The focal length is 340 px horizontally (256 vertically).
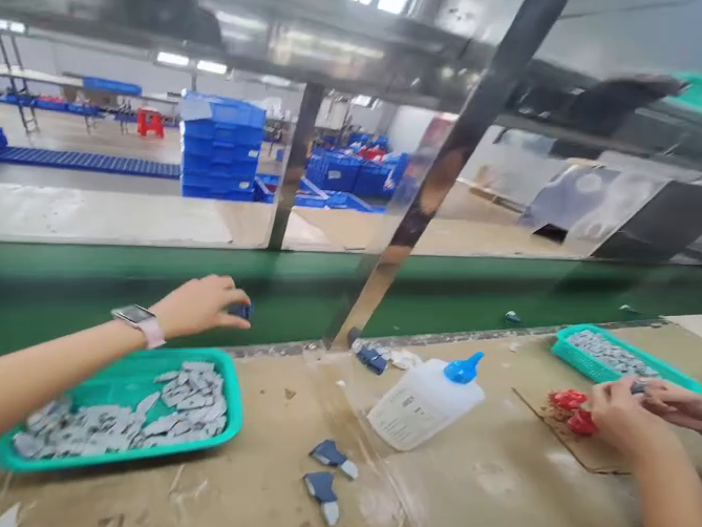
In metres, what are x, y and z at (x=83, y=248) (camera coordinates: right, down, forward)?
(-0.580, -0.045, 0.654)

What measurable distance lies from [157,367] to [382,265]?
34.1 centimetres

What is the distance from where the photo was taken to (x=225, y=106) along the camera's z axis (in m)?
1.634

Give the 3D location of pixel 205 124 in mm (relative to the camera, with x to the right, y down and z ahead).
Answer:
(-744, -929, 1721)

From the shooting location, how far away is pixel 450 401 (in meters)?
0.339

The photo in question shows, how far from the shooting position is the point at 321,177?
372.1 cm

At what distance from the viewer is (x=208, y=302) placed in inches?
14.71

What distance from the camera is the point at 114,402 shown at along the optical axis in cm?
33.2

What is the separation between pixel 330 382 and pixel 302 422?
8.9cm

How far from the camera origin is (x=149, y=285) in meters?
0.627

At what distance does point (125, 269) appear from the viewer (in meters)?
0.633

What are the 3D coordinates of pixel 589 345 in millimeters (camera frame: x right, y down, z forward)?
(477, 226, 748)

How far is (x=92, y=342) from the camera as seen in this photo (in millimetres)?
250

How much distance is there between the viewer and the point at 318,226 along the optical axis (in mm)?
1097

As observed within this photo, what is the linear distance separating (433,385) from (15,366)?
14.58 inches
